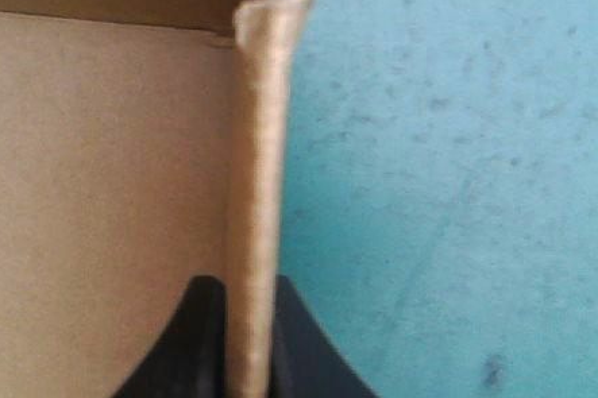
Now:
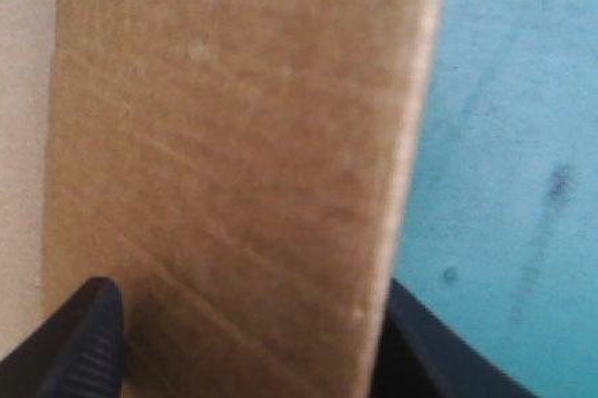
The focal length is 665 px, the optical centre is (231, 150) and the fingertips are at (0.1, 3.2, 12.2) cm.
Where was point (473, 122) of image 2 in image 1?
[407, 313]
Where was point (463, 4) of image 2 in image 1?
[390, 205]
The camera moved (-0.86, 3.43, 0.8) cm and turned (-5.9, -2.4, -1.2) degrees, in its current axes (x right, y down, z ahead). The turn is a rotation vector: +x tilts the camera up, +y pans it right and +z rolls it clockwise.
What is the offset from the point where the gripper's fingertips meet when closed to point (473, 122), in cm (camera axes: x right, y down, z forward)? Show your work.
Same point in image 1: (407, 313)
Lens distortion: small
With the camera's turn undone = (407, 313) rotated by (5.9, 2.4, 1.2) degrees = (431, 247)
Shift in y = 247 - 122 = 125 px
Pixels from centre = 247 - 150 = 97 px
Depth = (focal length · move down - pixels from centre · move ahead) / shift = (665 · 3.43 - 97 · 0.8) / 125 = (2280.95 - 77.6) / 125 = 2203.35 / 125 = 17.6 cm
Right of the camera = (x - centre x) · depth / focal length = (473 - 231) · 17.6 / 665 = 6.4 cm
Down from the camera = (y - centre y) · depth / focal length = (122 - 150) · 17.6 / 665 = -0.7 cm
From the fingertips = (right, down, depth) - fingertips = (6.4, -0.7, 17.6) - (0.1, 3.2, 12.2) = (6.3, -3.9, 5.4) cm
If I closed now, would that point be between the fingertips? no
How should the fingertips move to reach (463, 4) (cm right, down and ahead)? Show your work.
Same point in image 1: (390, 205)
Lens distortion: small
With the camera's turn undone = (390, 205) rotated by (5.9, 2.4, 1.2) degrees = (419, 140)
Shift in y = 140 - 4 = 136 px
Pixels from centre = 140 - 150 = -10 px
Depth = (focal length · move down - pixels from centre · move ahead) / shift = (665 · 3.43 - (-10) · 0.8) / 136 = (2280.95 - (-8)) / 136 = 2288.95 / 136 = 16.8 cm
Right of the camera = (x - centre x) · depth / focal length = (463 - 231) · 16.8 / 665 = 5.9 cm
Down from the camera = (y - centre y) · depth / focal length = (4 - 150) · 16.8 / 665 = -3.7 cm
From the fingertips = (right, down, depth) - fingertips = (5.9, -3.7, 16.8) - (0.1, 3.2, 12.2) = (5.8, -6.9, 4.6) cm
If I closed now, would that point be between the fingertips? no
